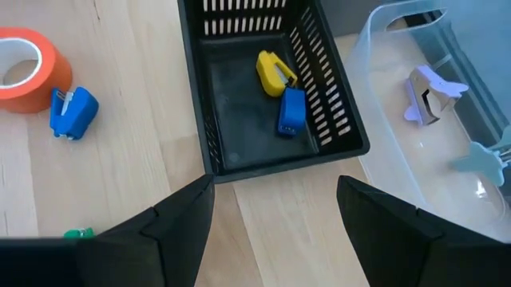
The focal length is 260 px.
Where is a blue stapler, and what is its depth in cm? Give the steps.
Position in the image: (75, 106)
Edges: (72, 139), (76, 88)
Apparent span = sqrt((76 - 72)^2 + (139 - 88)^2) = 51 px
Physical span ≈ 3.8 cm
Distance = focal length * physical span / apparent span = 260 * 3.8 / 51 = 19.4 cm
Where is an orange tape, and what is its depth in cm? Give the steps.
Position in the image: (25, 96)
Edges: (35, 32), (35, 112)
Apparent span = 112 - 32 = 80 px
Physical span ≈ 6.1 cm
Distance = focal length * physical span / apparent span = 260 * 6.1 / 80 = 19.8 cm
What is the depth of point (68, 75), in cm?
20.8
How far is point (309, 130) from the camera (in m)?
0.231
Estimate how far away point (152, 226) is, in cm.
6.3
